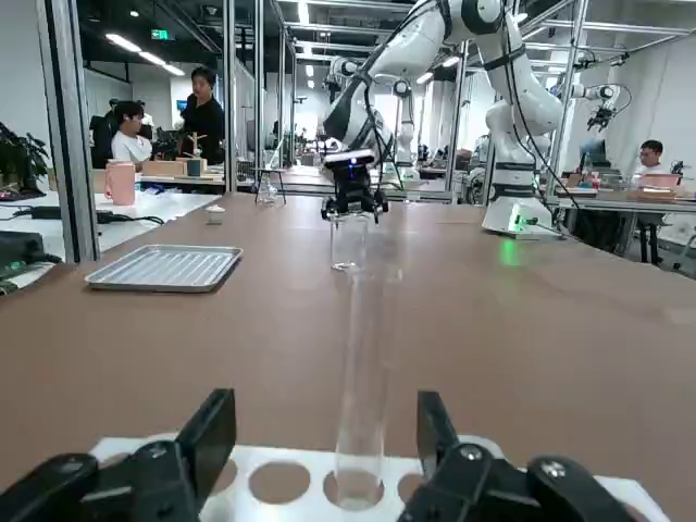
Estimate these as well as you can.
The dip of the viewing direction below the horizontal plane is 15°.
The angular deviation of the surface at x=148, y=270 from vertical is 90°.
